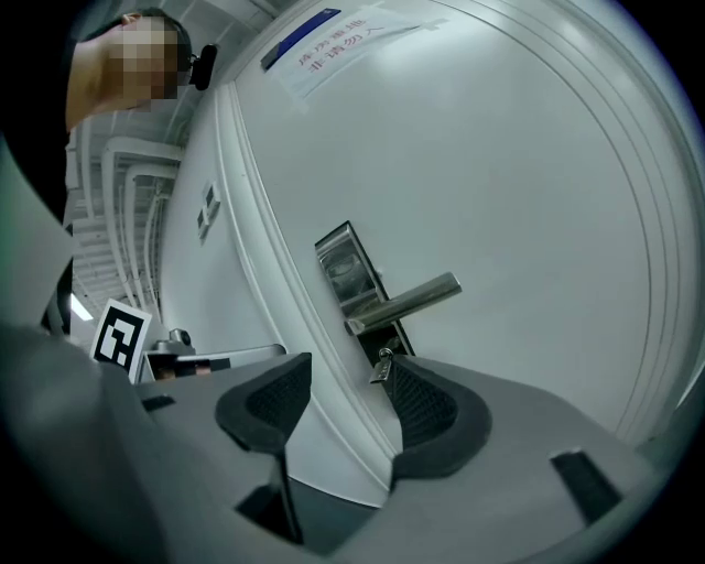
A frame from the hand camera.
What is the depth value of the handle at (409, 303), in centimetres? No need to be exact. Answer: Approximately 15 centimetres
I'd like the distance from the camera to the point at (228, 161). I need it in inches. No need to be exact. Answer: Approximately 12 inches
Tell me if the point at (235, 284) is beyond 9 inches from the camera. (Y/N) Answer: Y
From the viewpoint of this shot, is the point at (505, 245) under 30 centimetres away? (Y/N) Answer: Y
